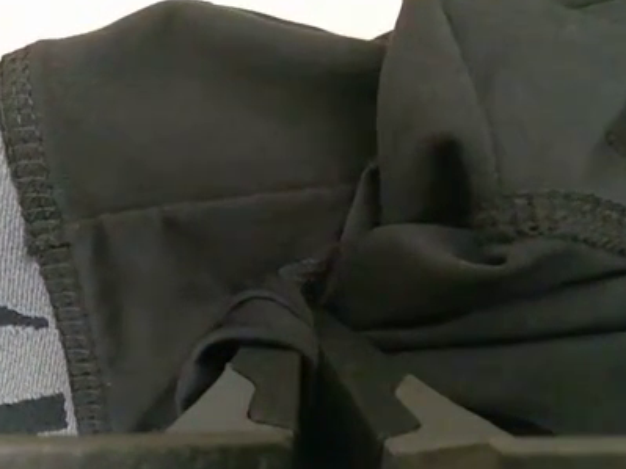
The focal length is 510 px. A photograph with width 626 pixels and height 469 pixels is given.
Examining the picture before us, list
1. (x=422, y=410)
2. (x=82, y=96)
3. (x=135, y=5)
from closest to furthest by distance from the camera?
1. (x=422, y=410)
2. (x=82, y=96)
3. (x=135, y=5)

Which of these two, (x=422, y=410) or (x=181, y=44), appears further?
(x=181, y=44)

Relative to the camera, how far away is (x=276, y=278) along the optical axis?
0.348 feet

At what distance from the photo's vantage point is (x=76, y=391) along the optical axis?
10.0cm

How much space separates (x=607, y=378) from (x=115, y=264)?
0.108m

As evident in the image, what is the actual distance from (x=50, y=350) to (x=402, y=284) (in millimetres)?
72

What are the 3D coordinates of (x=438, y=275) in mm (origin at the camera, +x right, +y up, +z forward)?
(23, -8, 100)

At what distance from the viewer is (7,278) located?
0.304ft

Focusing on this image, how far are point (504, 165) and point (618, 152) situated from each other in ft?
0.118

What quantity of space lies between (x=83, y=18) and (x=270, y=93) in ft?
0.169

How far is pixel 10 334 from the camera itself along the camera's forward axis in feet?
0.312

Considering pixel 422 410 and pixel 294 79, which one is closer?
pixel 422 410

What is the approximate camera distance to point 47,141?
91mm

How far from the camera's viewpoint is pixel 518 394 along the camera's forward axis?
111 mm

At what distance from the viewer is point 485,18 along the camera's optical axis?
0.111 metres

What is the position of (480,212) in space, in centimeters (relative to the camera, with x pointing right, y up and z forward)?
(3.2, 0.4, 10.5)

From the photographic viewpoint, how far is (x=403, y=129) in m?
0.104

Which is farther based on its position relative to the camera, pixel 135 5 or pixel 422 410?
pixel 135 5

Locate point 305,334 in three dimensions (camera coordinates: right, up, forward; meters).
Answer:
(-0.002, -0.017, 0.089)

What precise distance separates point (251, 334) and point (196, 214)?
31mm

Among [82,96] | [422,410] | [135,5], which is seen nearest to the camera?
[422,410]

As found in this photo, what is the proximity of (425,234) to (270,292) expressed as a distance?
32mm

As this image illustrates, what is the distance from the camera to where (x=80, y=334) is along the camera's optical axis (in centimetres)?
9.8
